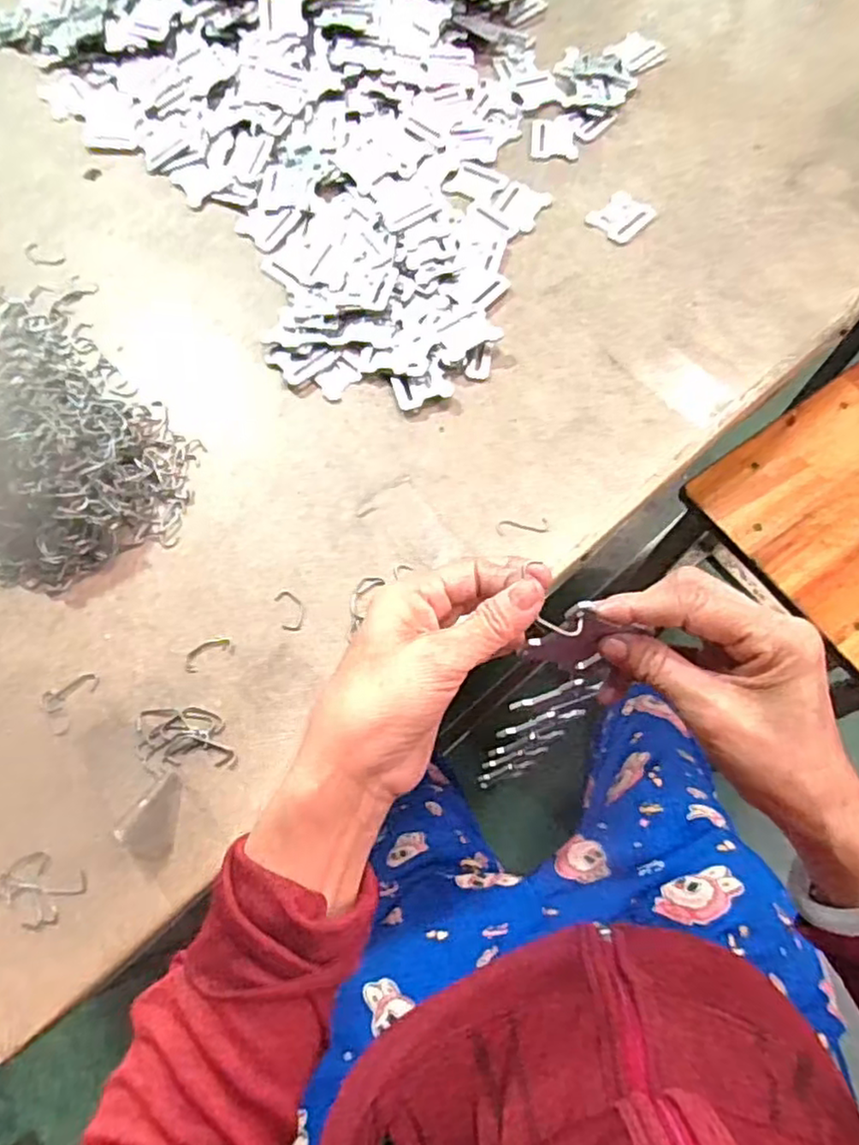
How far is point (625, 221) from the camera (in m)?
0.606
